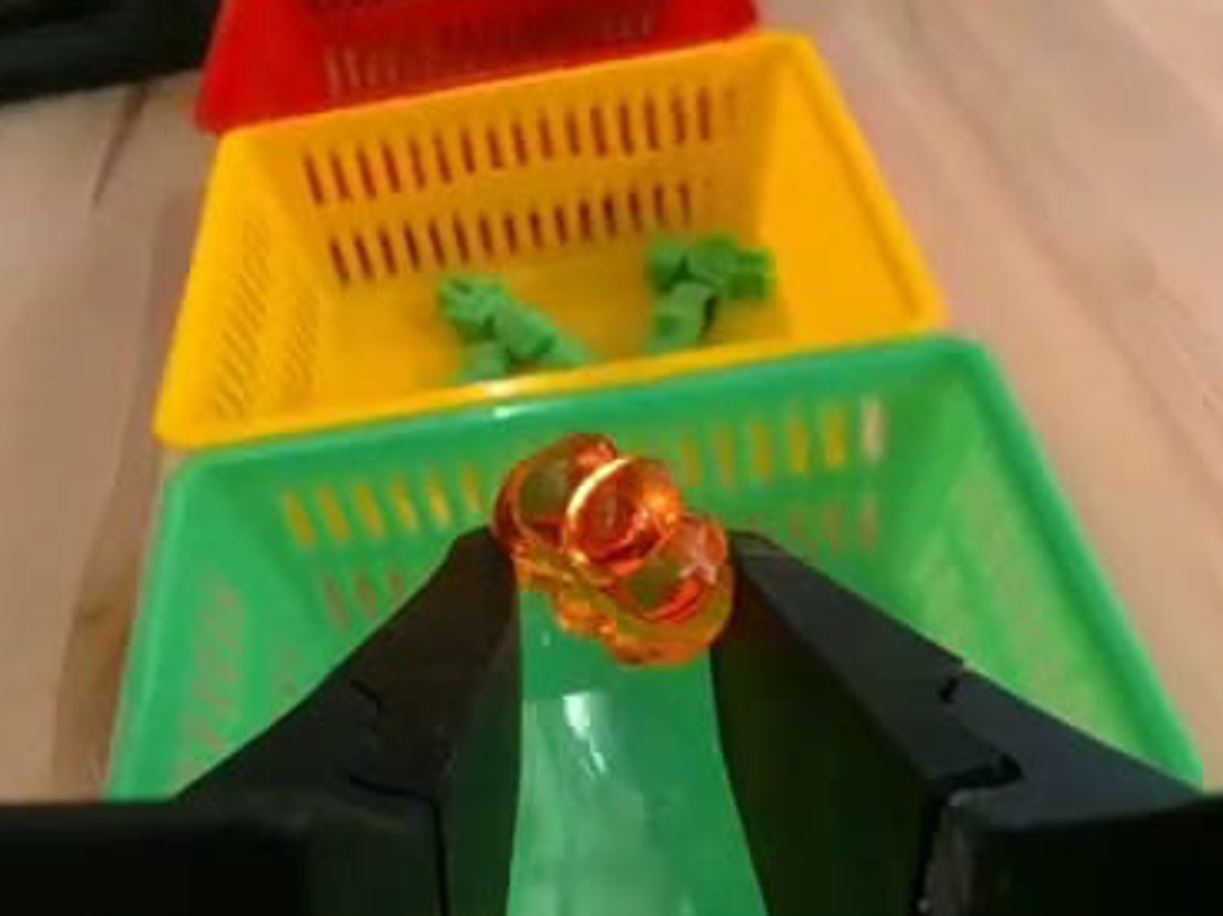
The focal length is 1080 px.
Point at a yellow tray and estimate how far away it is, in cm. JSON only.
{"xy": [514, 178], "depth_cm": 29.0}
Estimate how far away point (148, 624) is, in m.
0.179
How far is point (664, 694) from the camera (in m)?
0.216
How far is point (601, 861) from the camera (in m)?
0.195
